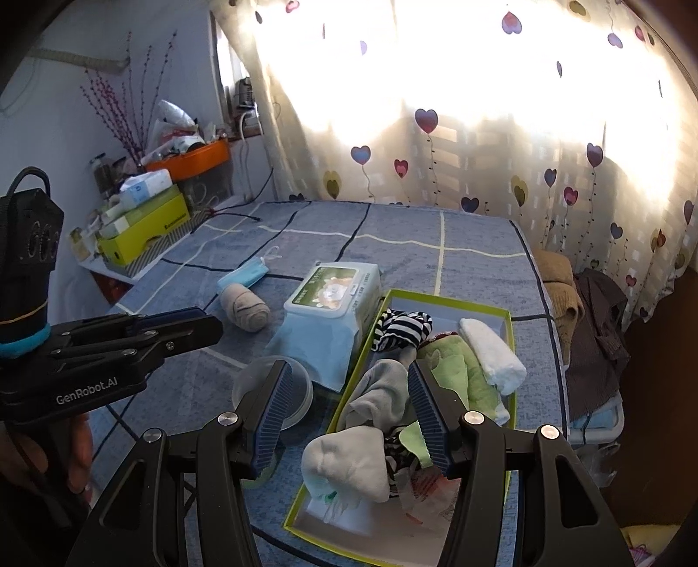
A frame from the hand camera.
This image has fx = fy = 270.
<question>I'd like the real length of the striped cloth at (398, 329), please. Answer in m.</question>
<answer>approx. 0.057 meters</answer>
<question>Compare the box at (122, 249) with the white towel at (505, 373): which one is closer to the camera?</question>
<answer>the white towel</answer>
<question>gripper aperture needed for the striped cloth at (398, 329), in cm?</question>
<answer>approx. 3.4 centimeters</answer>
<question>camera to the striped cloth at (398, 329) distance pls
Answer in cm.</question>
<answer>approx. 24.3 centimeters</answer>
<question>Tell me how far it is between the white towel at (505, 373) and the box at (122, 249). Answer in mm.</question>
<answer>approx. 805 millimeters</answer>
